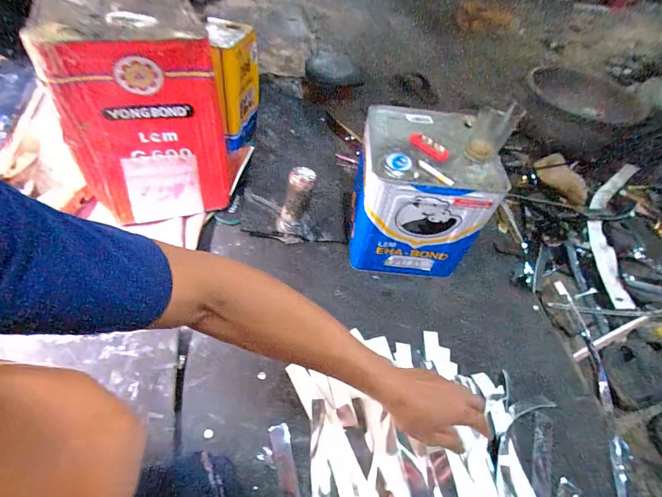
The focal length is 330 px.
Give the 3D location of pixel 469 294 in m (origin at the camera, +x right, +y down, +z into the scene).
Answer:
(0.293, 0.097, 0.703)

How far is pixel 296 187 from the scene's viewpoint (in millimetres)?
647

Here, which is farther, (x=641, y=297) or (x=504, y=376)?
(x=641, y=297)

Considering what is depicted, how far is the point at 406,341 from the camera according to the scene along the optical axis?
64.0 centimetres

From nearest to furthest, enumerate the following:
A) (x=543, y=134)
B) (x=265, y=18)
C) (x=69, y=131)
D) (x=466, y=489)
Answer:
(x=466, y=489) < (x=69, y=131) < (x=543, y=134) < (x=265, y=18)

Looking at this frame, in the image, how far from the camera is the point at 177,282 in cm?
25.6

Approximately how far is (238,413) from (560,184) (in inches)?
39.59

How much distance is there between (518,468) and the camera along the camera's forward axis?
518 mm

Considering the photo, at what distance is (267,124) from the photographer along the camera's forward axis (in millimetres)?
1005

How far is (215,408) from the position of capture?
0.548 metres

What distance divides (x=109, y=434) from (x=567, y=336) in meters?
0.782

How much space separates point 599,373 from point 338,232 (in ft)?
1.893

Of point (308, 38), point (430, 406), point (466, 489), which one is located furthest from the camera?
point (308, 38)

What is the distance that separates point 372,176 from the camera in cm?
54.4

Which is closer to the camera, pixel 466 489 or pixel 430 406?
pixel 430 406

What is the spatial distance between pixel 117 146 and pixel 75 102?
0.096 meters

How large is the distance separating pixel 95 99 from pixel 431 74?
1.040 meters

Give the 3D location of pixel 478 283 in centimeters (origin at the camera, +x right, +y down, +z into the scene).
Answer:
(32.0, 7.6, 71.9)

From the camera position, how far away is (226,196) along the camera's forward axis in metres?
0.784

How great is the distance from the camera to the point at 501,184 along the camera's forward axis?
1.780 ft

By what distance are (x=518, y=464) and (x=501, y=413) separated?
72 millimetres

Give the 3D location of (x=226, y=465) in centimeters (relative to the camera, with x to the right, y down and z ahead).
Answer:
(-15.9, 32.9, 50.4)

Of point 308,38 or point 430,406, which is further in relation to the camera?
point 308,38
